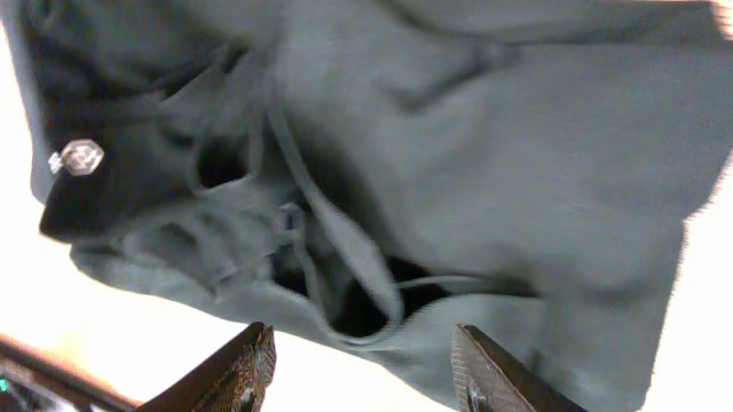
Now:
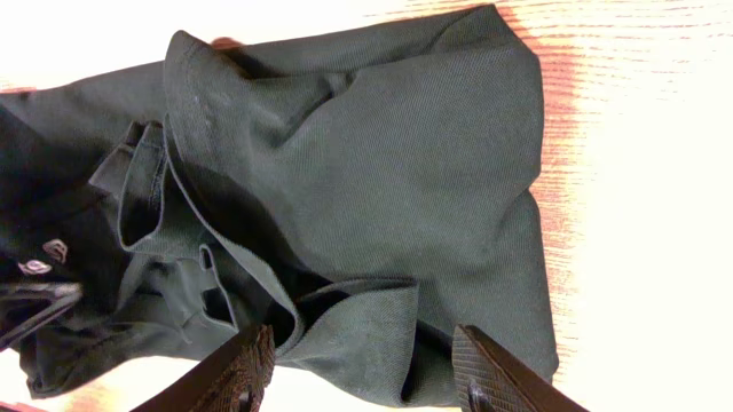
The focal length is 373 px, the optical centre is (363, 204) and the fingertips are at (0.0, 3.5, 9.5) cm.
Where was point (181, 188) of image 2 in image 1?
[277, 136]
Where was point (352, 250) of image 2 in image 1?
[468, 243]
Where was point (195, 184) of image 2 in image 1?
[294, 135]
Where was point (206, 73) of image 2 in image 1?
[348, 11]
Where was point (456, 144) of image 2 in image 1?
[638, 154]
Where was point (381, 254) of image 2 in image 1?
[503, 255]
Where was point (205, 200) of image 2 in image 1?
[302, 156]
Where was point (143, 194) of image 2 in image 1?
[225, 134]
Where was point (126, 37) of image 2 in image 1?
out of view
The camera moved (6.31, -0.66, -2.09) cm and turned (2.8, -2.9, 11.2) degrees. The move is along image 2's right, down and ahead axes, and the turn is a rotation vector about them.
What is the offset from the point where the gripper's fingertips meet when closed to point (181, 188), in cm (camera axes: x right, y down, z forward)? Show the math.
Same point in image 1: (277, 136)
Lens distortion: small
With the camera's turn undone = (277, 136) rotated by (-2.8, 2.9, -11.2) degrees = (287, 171)
Disparity in x = 287 - 181 = 106 px
Pixels from centre = 287 - 363 = -76 px
Depth = (focal length * move right - pixels from centre * move ahead) / disparity = (373 * 6.31 - (-76) * (-2.09)) / 106 = (2353.63 - 158.84) / 106 = 2194.79 / 106 = 20.7 cm
Right of the camera = (x - centre x) * depth / focal length = (181 - 363) * 20.7 / 373 = -10.1 cm
Down from the camera = (y - centre y) * depth / focal length = (188 - 204) * 20.7 / 373 = -0.9 cm
From the fingertips = (right, down, depth) - fingertips = (-10.1, -0.9, 20.7) - (0.0, 3.5, 9.5) = (-10.1, -4.4, 11.2) cm
Between the fingers? no
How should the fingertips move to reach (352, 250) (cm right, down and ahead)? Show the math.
Same point in image 1: (468, 243)
Lens distortion: small
With the camera's turn undone = (468, 243) rotated by (-2.8, 2.9, -11.2) degrees = (497, 239)
Disparity in x = 497 - 352 = 145 px
Pixels from centre = 497 - 363 = 134 px
Depth = (focal length * move right - pixels from centre * move ahead) / disparity = (373 * 6.31 - 134 * (-2.09)) / 145 = (2353.63 - (-280.06)) / 145 = 2633.69 / 145 = 18.2 cm
Right of the camera = (x - centre x) * depth / focal length = (352 - 363) * 18.2 / 373 = -0.5 cm
Down from the camera = (y - centre y) * depth / focal length = (250 - 204) * 18.2 / 373 = 2.2 cm
From the fingertips = (right, down, depth) - fingertips = (-0.5, 2.2, 18.2) - (0.0, 3.5, 9.5) = (-0.5, -1.3, 8.7) cm
Between the fingers? no
